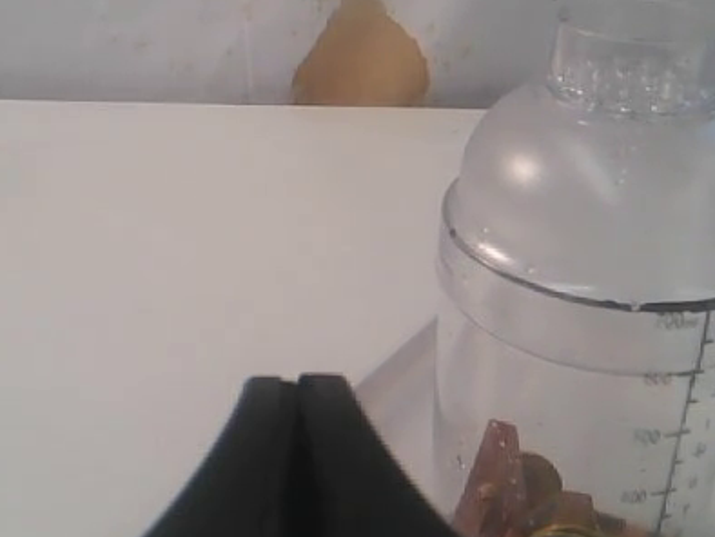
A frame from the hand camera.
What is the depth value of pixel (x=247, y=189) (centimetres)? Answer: Approx. 59.9 cm
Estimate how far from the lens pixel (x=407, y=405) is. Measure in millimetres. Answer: Approx. 422 mm
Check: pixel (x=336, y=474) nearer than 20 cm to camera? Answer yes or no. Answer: Yes
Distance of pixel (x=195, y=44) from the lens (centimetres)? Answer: Approx. 70.5 cm
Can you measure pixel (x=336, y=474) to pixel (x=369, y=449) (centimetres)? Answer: Approx. 0.7 cm
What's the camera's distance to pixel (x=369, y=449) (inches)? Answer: Approx. 3.8 in
